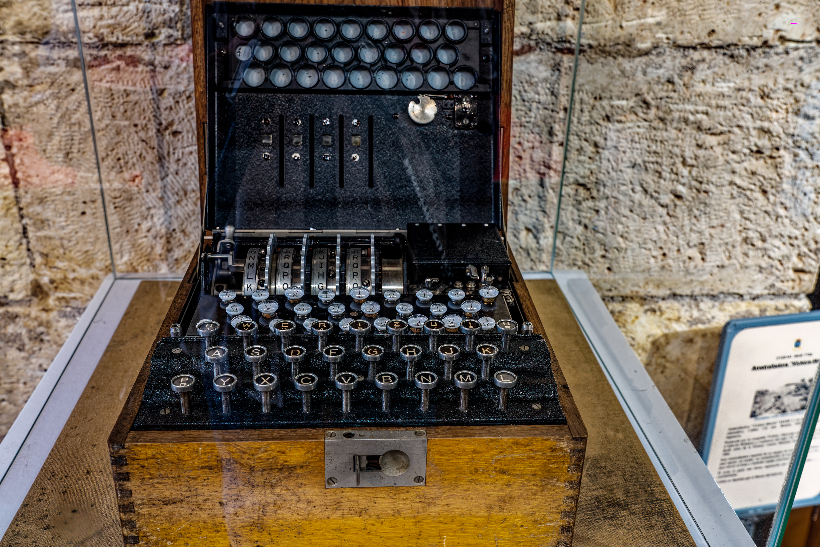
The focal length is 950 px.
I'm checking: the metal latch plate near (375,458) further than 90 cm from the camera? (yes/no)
No

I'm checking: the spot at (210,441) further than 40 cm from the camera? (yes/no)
Yes

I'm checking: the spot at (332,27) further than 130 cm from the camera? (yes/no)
No

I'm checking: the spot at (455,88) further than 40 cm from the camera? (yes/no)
Yes

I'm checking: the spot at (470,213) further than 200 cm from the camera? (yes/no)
No

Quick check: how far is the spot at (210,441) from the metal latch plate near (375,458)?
0.099 m

